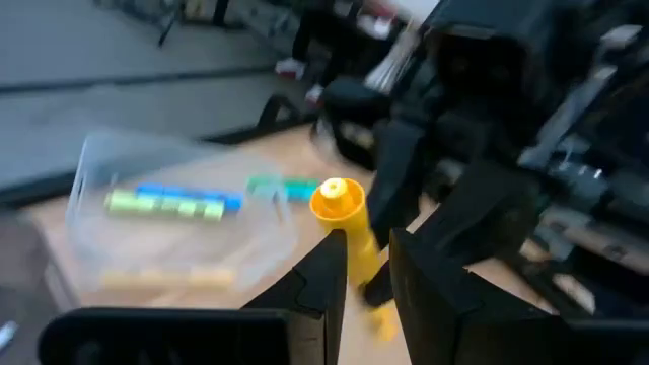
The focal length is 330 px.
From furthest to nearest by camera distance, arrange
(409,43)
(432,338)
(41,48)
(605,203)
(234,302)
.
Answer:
(41,48), (409,43), (234,302), (605,203), (432,338)

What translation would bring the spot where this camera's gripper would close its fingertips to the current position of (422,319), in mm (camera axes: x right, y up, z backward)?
(10, -10, 40)

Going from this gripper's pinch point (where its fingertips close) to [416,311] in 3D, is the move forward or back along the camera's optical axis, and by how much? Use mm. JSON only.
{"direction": "back", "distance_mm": 36}

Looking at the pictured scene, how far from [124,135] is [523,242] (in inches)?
13.87

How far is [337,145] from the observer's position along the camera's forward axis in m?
0.23

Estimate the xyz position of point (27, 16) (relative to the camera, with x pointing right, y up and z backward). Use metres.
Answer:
(-1.682, 0.949, -1.831)

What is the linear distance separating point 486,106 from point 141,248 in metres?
0.34

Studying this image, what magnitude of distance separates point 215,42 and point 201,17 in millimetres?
309

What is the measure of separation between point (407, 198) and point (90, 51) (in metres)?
2.37

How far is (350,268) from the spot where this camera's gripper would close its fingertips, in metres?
0.02

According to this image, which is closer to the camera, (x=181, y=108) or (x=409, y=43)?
(x=409, y=43)

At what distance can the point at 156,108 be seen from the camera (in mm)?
1832

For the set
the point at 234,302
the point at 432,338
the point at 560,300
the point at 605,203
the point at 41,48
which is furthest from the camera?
the point at 41,48

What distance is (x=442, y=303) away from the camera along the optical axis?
0.198 feet

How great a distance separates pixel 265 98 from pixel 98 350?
255.0 cm

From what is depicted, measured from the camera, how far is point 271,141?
58.2 cm

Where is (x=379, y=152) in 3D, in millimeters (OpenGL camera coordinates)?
(28, 18, -176)

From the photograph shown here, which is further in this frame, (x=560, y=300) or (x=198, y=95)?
(x=198, y=95)

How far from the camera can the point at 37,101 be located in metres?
1.48

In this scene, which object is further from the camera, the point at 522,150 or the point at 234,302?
the point at 234,302

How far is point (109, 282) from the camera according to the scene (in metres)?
0.29

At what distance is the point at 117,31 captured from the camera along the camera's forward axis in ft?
7.07

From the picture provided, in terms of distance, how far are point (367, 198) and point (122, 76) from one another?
7.177 ft

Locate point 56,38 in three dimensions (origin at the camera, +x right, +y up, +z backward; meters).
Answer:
(-1.525, 0.831, -1.827)

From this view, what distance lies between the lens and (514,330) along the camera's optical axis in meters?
0.04

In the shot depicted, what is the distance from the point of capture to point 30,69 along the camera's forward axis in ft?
5.21

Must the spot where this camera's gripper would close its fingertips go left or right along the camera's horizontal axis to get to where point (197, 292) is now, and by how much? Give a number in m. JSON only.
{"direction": "left", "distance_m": 0.144}
